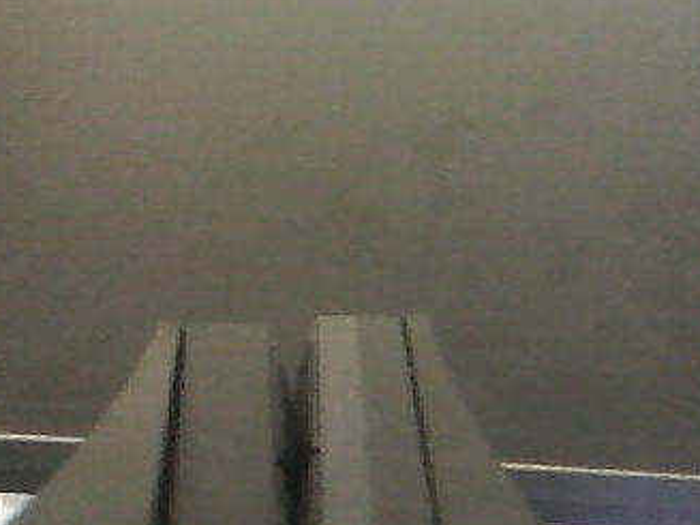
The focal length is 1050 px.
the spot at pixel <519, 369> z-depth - 28 centimetres
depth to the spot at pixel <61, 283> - 30 centimetres
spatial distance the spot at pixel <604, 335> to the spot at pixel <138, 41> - 21 centimetres
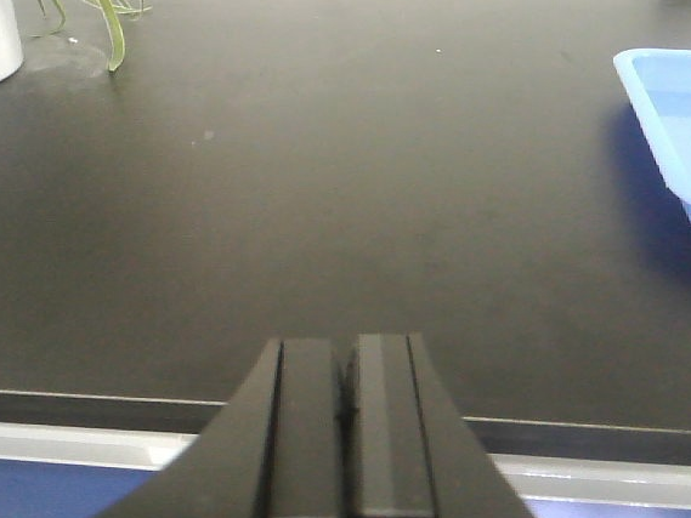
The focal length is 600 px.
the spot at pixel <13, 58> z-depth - 55 centimetres
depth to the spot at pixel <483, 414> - 25 centimetres
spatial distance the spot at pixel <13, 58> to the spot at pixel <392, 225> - 42 centimetres
